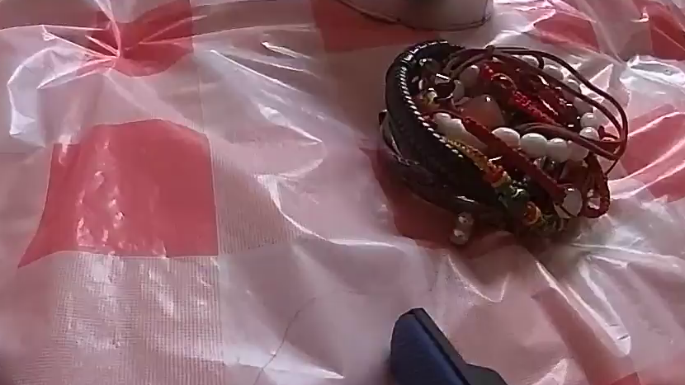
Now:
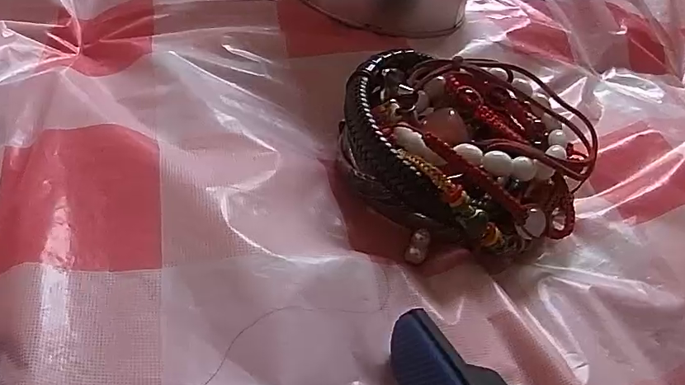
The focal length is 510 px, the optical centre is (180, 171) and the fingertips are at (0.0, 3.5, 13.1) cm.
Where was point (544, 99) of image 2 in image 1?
[574, 84]
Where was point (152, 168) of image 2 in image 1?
[202, 160]
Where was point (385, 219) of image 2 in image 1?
[428, 204]
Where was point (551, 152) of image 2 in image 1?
[584, 133]
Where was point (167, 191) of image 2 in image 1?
[219, 181]
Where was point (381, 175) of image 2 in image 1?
[425, 159]
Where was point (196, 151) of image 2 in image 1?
[243, 143]
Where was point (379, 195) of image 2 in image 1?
[422, 180]
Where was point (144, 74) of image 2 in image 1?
[187, 73]
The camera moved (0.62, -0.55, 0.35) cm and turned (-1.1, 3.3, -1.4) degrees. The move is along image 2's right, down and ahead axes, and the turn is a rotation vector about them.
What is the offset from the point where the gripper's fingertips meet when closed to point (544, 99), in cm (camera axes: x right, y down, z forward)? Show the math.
Same point in image 1: (574, 84)
Lens distortion: too large to triangulate
Depth ≈ 15.2 cm
Right of the camera ≈ 13.5 cm
Down from the camera ≈ -2.7 cm
From the fingertips = (right, down, depth) − fingertips = (13.5, -2.7, 15.2) − (0.0, 3.5, 13.1) = (13.5, -6.2, 2.1) cm
If I closed now, would that point be between the fingertips? no
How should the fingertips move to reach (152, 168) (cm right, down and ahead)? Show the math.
Same point in image 1: (202, 160)
Lens distortion: small
Without the rotation = (202, 160) rotated by (1.1, -3.3, 1.4) degrees = (173, 150)
Parallax in x = 173 − 152 = 21 px
Pixels from centre = 173 − 180 = -7 px
Depth = (focal length × move right − pixels from centre × move ahead) ÷ parallax = (510 × 0.62 − (-7) × 0.35) ÷ 21 = (316.2 − (-2.45)) ÷ 21 = 318.65 ÷ 21 = 15.2 cm
Right of the camera = (x − centre x) × depth ÷ focal length = (152 − 180) × 15.2 ÷ 510 = -0.8 cm
Down from the camera = (y − centre y) × depth ÷ focal length = (168 − 171) × 15.2 ÷ 510 = -0.1 cm
From the fingertips = (right, down, depth) − fingertips = (-0.8, -0.1, 15.2) − (0.0, 3.5, 13.1) = (-0.8, -3.6, 2.1) cm
If I closed now, would that point be between the fingertips? no
